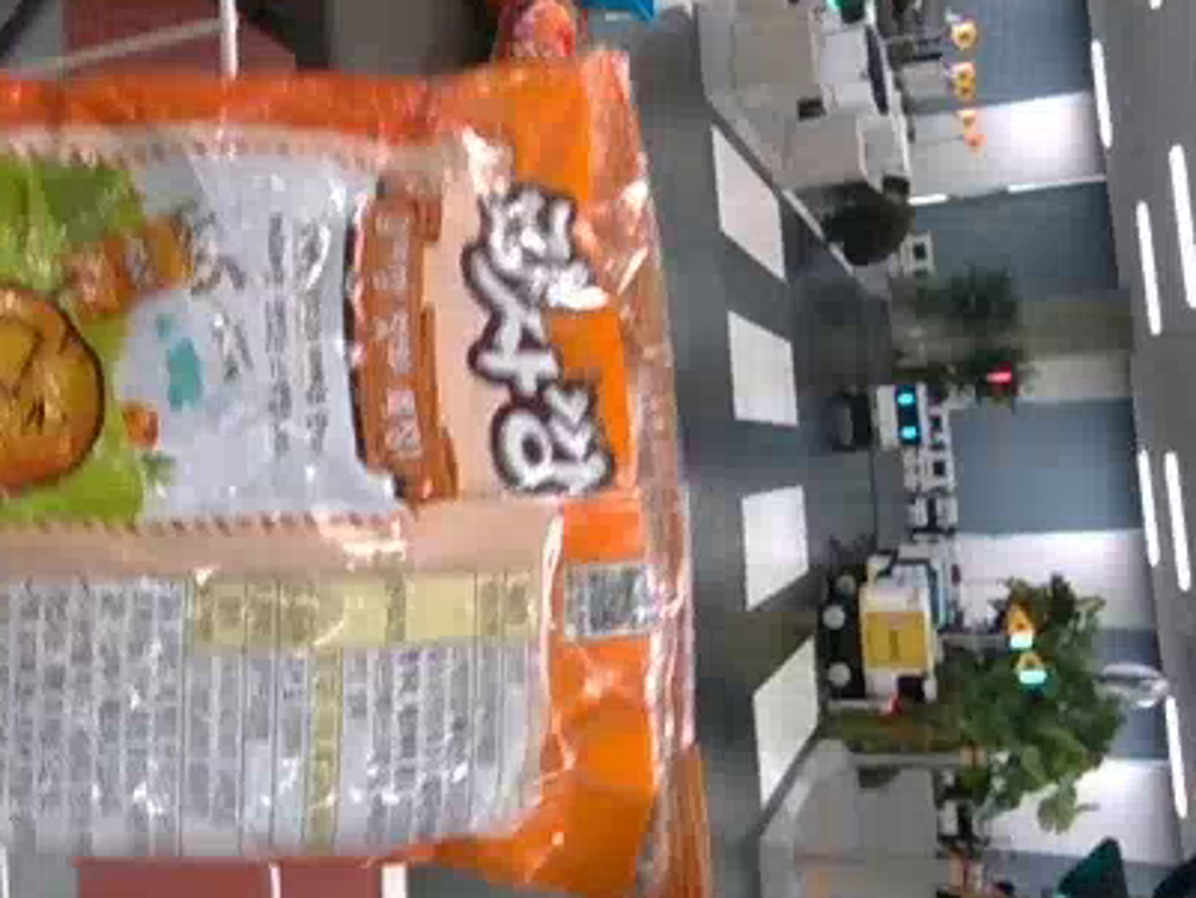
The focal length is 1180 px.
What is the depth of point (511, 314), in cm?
21.7
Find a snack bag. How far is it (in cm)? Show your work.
Position in the image: (216, 395)
Edge pixels: (72, 849), (116, 78)
Span in the image = √((116 - 72)² + (849 - 78)²) = 772 px
Real span ≈ 13.5 cm
Distance = focal length × real span / span in the image = 1180 × 13.5 / 772 = 20.6 cm
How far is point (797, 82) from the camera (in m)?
5.788
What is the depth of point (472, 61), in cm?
111.4
